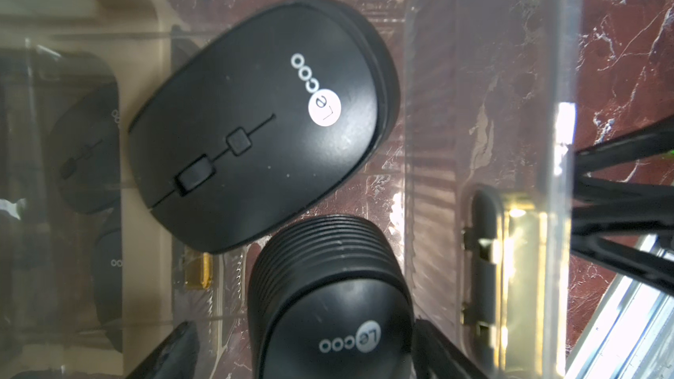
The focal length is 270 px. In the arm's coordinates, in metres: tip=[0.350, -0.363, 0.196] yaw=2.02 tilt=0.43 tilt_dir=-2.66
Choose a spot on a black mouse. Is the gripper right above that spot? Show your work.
Black mouse: at (273, 115)
Going straight down, the gripper lands at: (304, 332)
Error right in the image: about -0.009 m
Error up in the image: about 0.069 m
Image right, in the arm's axes = (cos(yaw), sin(yaw)) = (cos(2.02), sin(2.02)) = (-0.434, 0.901)
Image up, in the arm's axes = (-sin(yaw), cos(yaw)) = (-0.901, -0.434)
Move = error right * image right + error up * image up = -0.009 * (-0.434, 0.901) + 0.069 * (-0.901, -0.434) = (-0.058, -0.038) m
New position = tip + move = (0.350, -0.363) + (-0.058, -0.038) = (0.292, -0.401) m
Distance to move = sqrt((-0.058)^2 + (-0.038)^2) = 0.069 m
Lined up (within 0.02 m)? 0.069 >= 0.02, so no
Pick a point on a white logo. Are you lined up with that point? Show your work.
White logo: at (366, 340)
Going straight down, the gripper lands at: (304, 332)
Error right in the image: about 0.021 m
Error up in the image: about 0.000 m
Image right, in the arm's axes = (cos(yaw), sin(yaw)) = (cos(2.02), sin(2.02)) = (-0.434, 0.901)
Image up, in the arm's axes = (-sin(yaw), cos(yaw)) = (-0.901, -0.434)
Move = error right * image right + error up * image up = 0.021 * (-0.434, 0.901) + 0.000 * (-0.901, -0.434) = (-0.009, 0.019) m
New position = tip + move = (0.350, -0.363) + (-0.009, 0.019) = (0.341, -0.344) m
Distance to move = sqrt((-0.009)^2 + 0.019^2) = 0.021 m
Lined up (within 0.02 m)? 0.021 >= 0.02, so no
